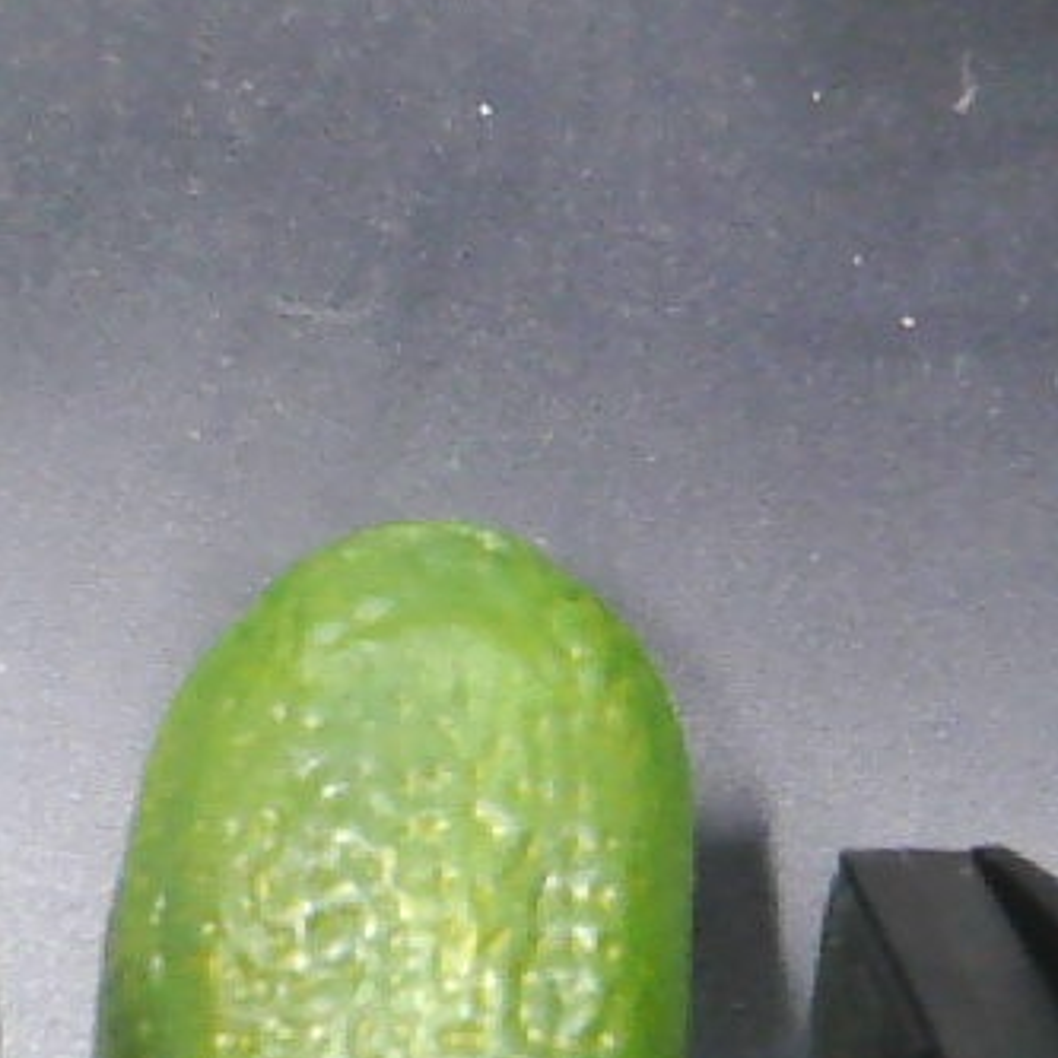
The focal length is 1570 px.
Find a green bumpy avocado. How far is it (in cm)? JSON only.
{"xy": [395, 996], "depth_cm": 11.7}
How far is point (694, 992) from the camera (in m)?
0.145
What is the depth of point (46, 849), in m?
0.161
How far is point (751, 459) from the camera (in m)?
0.164
